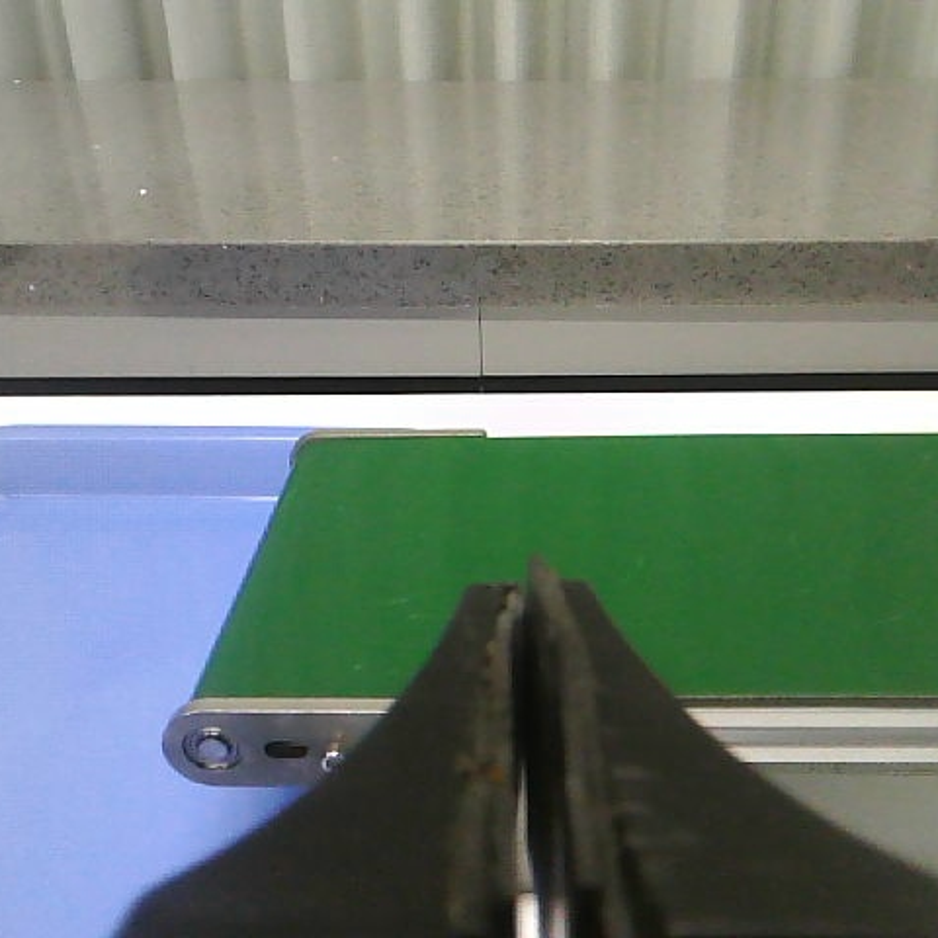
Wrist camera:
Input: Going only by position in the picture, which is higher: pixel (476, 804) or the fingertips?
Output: In the picture, the fingertips appear higher than pixel (476, 804).
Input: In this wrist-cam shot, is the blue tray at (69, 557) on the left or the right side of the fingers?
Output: Left for the blue tray at (69, 557).
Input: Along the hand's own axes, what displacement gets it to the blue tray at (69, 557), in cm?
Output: Move 19.5 cm left, 13.2 cm down and 28.9 cm forward.
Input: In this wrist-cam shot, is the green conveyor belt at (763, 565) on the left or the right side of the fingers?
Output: Right for the green conveyor belt at (763, 565).
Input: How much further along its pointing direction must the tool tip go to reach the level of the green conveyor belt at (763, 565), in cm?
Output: 17.6 cm more.
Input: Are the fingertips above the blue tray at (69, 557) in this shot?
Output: No.
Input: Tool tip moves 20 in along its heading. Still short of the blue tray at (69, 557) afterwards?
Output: no
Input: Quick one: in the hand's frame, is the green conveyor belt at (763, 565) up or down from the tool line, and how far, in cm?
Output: Shift 7.7 cm down.
